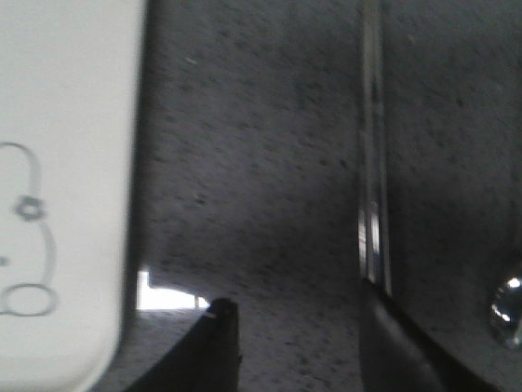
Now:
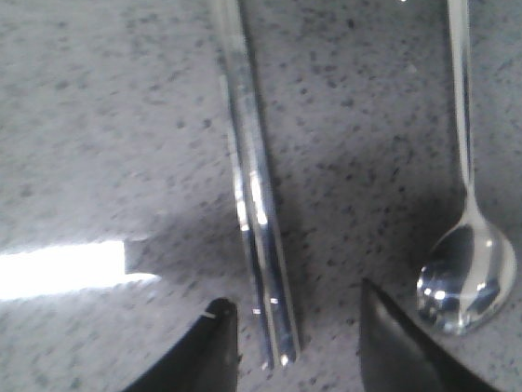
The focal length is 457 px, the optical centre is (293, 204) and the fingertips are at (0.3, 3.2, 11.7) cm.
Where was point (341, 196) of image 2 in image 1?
[438, 229]
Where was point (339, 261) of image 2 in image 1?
[430, 279]
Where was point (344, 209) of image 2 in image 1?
[439, 240]
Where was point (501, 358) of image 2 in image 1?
out of view
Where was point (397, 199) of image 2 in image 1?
[482, 236]
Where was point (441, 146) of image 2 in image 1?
[519, 199]
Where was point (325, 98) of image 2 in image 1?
[434, 153]
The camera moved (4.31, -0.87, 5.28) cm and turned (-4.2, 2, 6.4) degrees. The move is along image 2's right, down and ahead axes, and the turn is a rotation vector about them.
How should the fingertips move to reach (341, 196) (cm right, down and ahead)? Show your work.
In image 1: (438, 229)
Lens distortion: small
Without the rotation = (438, 229) rotated by (4.2, -2, -6.4) degrees = (421, 180)
Shift in x = 421 - 341 = 80 px
Pixels from centre = 421 - 293 = 128 px
Depth = (focal length · move right - pixels from centre · move ahead) / shift = (457 · 4.31 - 128 · 5.28) / 80 = (1969.67 - 675.84) / 80 = 1293.83 / 80 = 16.2 cm
Right of the camera = (x - centre x) · depth / focal length = (341 - 293) · 16.2 / 457 = 1.7 cm
Down from the camera = (y - centre y) · depth / focal length = (196 - 204) · 16.2 / 457 = -0.3 cm
From the fingertips = (right, down, depth) - fingertips = (1.7, -0.3, 16.2) - (0.3, 3.2, 11.7) = (1.4, -3.5, 4.5) cm
Between the fingers? no
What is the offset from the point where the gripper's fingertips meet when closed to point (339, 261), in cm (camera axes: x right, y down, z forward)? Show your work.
In image 1: (430, 279)
Lens distortion: small
Without the rotation = (430, 279) rotated by (4.2, -2, -6.4) degrees = (417, 230)
Shift in x = 417 - 339 = 78 px
Pixels from centre = 417 - 293 = 124 px
Depth = (focal length · move right - pixels from centre · move ahead) / shift = (457 · 4.31 - 124 · 5.28) / 78 = (1969.67 - 654.72) / 78 = 1314.95 / 78 = 16.9 cm
Right of the camera = (x - centre x) · depth / focal length = (339 - 293) · 16.9 / 457 = 1.7 cm
Down from the camera = (y - centre y) · depth / focal length = (261 - 204) · 16.9 / 457 = 2.1 cm
From the fingertips = (right, down, depth) - fingertips = (1.7, 2.1, 16.9) - (0.3, 3.2, 11.7) = (1.4, -1.1, 5.2) cm
Between the fingers? no
